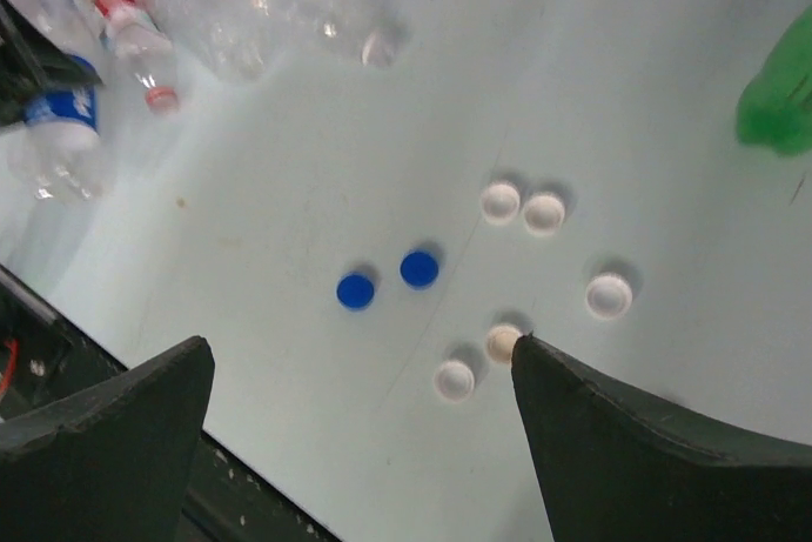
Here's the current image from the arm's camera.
[request] If the items were listed from top to bottom as they appear in the image, would the green bottle at pixel (796, 108) come after the blue cap at pixel (418, 267)?
1. no
2. yes
[reply] 1
[request] If a gradient fades the image to black at its top edge, which of the blue cap at pixel (418, 267) or the green bottle at pixel (796, 108) would be dimmed more?
1. the blue cap
2. the green bottle
[reply] 2
[request] Suppose a robot drags the white bottle cap at pixel (609, 288) a little to the left. Relative to the image, is that away from the centre or toward the centre?
1. away from the centre
2. toward the centre
[reply] 2
[request] If this photo were mirrored horizontally, which would appear on the left, the white bottle cap at pixel (609, 288) or the green bottle at pixel (796, 108)?
1. the white bottle cap
2. the green bottle
[reply] 2
